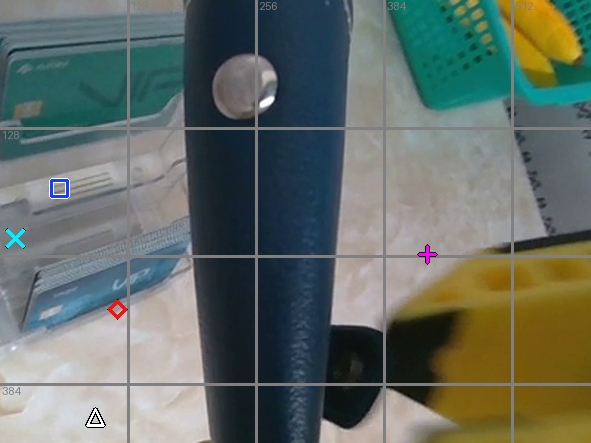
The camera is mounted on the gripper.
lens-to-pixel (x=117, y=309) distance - 313 millimeters
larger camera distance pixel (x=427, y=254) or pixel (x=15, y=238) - Pixel (x=427, y=254)
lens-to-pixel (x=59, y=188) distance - 258 millimeters
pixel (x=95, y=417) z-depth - 292 millimeters
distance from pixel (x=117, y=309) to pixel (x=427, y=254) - 289 millimeters
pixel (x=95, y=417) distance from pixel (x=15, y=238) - 101 millimeters
